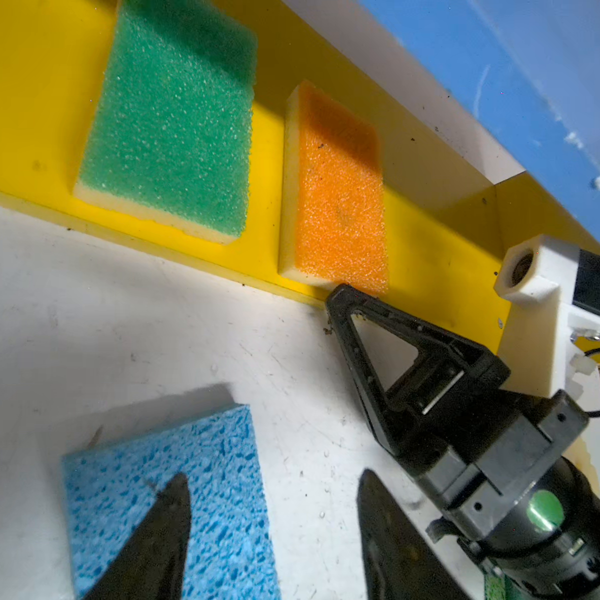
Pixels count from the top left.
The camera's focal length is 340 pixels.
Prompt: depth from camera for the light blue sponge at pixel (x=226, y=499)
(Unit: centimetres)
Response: roughly 14 cm

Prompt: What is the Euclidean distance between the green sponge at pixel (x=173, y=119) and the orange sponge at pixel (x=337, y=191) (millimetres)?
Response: roughly 98 mm

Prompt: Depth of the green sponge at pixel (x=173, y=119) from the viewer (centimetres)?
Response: roughly 15 cm

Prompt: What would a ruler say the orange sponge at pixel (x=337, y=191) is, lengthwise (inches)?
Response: roughly 5 in

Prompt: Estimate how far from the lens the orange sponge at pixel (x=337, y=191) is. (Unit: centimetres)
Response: roughly 20 cm

